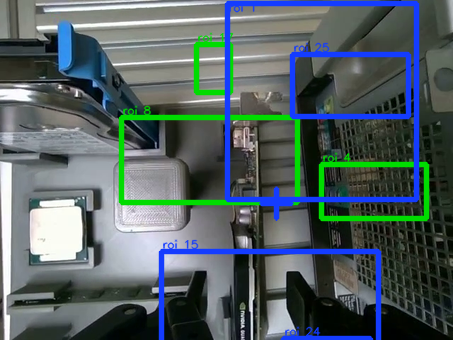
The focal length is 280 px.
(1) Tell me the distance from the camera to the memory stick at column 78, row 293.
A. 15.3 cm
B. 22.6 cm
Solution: B.
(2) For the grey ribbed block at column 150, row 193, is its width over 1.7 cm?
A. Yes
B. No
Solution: A.
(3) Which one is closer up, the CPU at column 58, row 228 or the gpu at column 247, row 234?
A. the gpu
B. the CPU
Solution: A.
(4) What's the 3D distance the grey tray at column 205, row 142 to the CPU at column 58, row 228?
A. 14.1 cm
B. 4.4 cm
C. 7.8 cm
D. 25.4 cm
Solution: A.
